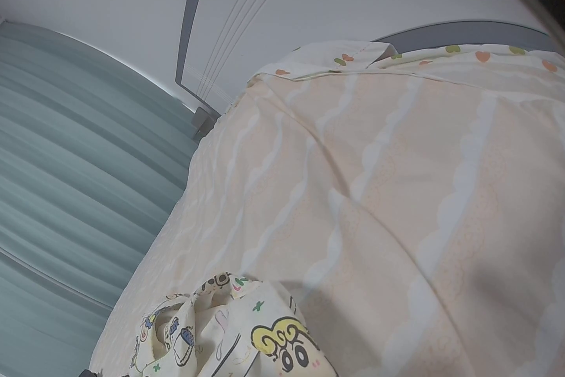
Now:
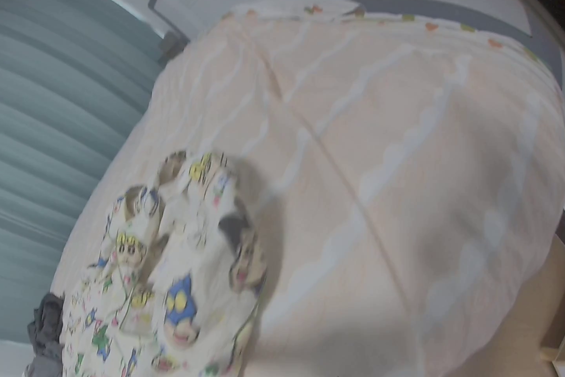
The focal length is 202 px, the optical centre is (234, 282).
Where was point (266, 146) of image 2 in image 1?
[346, 288]
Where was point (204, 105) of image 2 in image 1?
[242, 198]
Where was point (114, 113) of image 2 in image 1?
[156, 191]
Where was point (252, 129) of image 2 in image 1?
[316, 247]
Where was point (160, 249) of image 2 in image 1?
out of view
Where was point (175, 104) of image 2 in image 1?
[211, 192]
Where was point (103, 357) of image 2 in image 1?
out of view
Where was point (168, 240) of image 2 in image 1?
out of view
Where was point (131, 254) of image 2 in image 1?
out of view
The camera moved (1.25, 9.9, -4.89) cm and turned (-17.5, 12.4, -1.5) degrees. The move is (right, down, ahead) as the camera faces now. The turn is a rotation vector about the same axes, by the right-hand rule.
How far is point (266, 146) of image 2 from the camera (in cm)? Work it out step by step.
Same point in image 1: (346, 288)
Lens distortion: too large to triangulate
Depth by eye: about 17.3 cm
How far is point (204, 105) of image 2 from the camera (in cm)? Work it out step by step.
Same point in image 1: (242, 198)
Lens distortion: too large to triangulate
Depth by eye: about 25.8 cm
